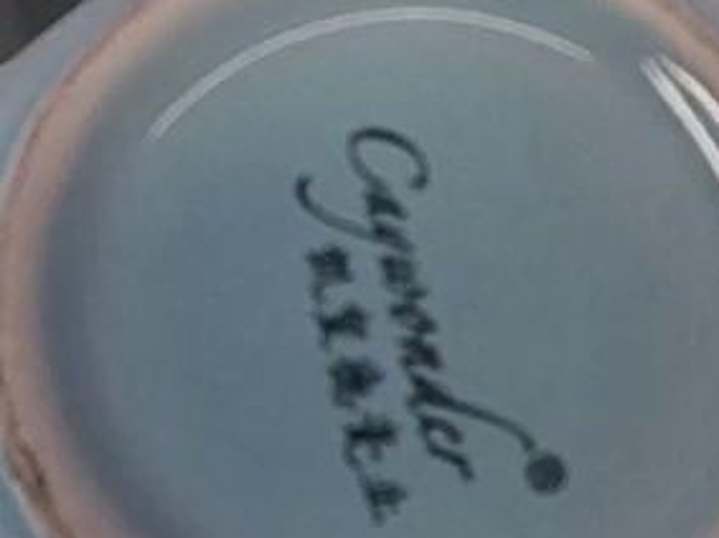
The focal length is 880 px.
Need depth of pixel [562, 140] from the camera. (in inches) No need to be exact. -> It's 2 inches away.
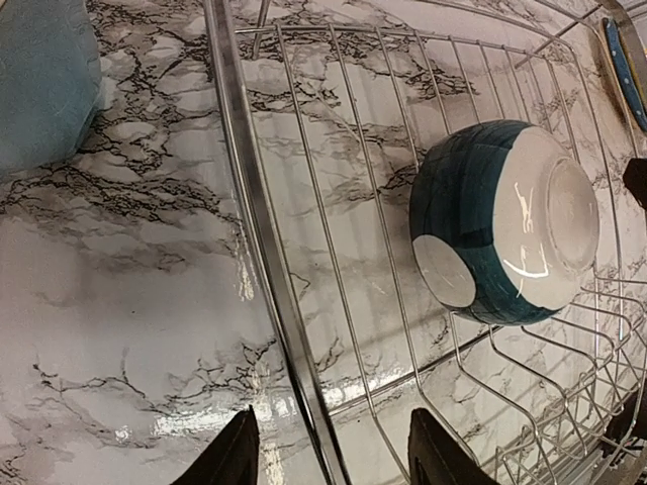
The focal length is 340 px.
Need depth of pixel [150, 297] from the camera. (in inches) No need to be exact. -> It's 6 inches away.
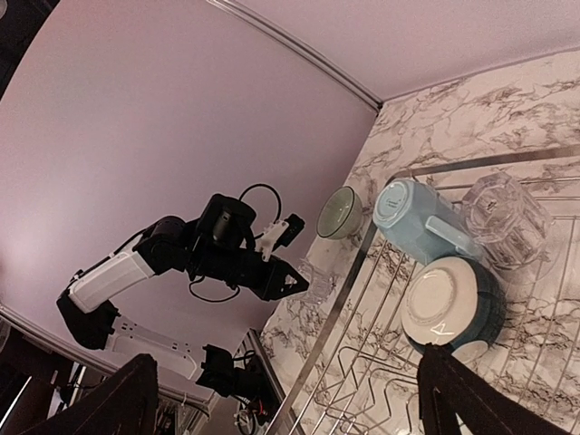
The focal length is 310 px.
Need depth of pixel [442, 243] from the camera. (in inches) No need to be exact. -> It's 12 inches away.
